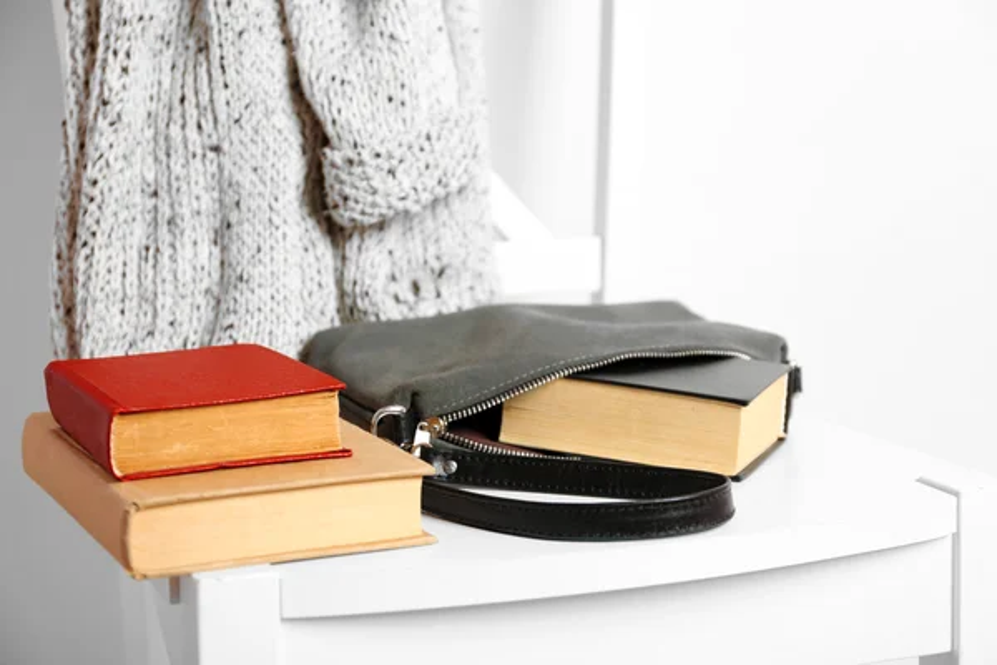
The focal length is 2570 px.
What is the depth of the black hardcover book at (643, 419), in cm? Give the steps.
Opposite edges: (505, 402), (785, 437)
Real span ~ 14.6 cm
Apparent span = sqrt((785 - 505)**2 + (437 - 402)**2) = 282 px
Distance from the camera = focal length * real span / apparent span = 2570 * 14.6 / 282 = 133.1 cm
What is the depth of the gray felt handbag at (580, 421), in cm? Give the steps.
Opposite edges: (301, 359), (787, 350)
Real span ~ 25.2 cm
Apparent span = sqrt((787 - 301)**2 + (359 - 350)**2) = 486 px
Distance from the camera = focal length * real span / apparent span = 2570 * 25.2 / 486 = 133.3 cm
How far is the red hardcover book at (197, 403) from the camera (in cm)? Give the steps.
Opposite edges: (52, 417), (344, 388)
Real span ~ 13.7 cm
Apparent span = sqrt((344 - 52)**2 + (417 - 388)**2) = 293 px
Distance from the camera = focal length * real span / apparent span = 2570 * 13.7 / 293 = 120.2 cm
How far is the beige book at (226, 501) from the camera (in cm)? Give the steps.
Opposite edges: (23, 459), (431, 472)
Real span ~ 18.8 cm
Apparent span = sqrt((431 - 23)**2 + (472 - 459)**2) = 408 px
Distance from the camera = focal length * real span / apparent span = 2570 * 18.8 / 408 = 118.4 cm
